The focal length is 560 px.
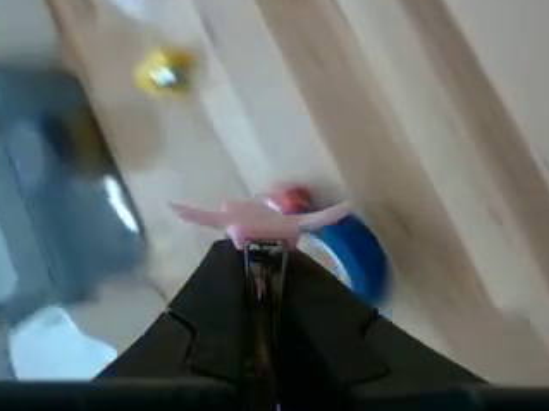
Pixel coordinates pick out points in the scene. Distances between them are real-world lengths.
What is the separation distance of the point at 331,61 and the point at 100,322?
242mm

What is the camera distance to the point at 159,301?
43.7cm

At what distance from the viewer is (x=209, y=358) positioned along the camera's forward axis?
0.064m

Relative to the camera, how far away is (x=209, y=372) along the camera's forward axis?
0.199ft

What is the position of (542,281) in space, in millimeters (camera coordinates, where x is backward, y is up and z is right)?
(-252, -32, 112)

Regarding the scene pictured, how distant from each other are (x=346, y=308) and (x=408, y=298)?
0.739ft

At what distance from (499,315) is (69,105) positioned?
1.129ft

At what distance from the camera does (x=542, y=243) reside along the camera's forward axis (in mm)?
248

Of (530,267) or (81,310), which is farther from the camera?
(81,310)

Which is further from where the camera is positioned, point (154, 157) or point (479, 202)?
point (154, 157)

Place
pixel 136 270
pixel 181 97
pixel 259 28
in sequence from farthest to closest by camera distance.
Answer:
pixel 136 270 > pixel 181 97 > pixel 259 28

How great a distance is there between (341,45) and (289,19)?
0.120ft

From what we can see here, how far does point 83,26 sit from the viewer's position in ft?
1.441

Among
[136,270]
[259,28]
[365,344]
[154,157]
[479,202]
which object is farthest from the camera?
[136,270]

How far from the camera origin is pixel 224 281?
0.284 feet

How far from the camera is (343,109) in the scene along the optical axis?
0.297 meters

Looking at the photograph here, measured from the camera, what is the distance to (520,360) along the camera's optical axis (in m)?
0.265

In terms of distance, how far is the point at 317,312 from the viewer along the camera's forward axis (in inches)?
3.06

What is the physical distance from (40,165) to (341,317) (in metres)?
0.388

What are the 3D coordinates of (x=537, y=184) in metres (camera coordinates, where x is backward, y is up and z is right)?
(-0.244, 0.009, 0.107)

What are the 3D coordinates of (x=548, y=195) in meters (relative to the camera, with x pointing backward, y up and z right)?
(-0.243, 0.005, 0.111)

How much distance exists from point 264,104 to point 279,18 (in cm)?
5.0

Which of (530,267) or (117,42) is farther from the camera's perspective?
(117,42)
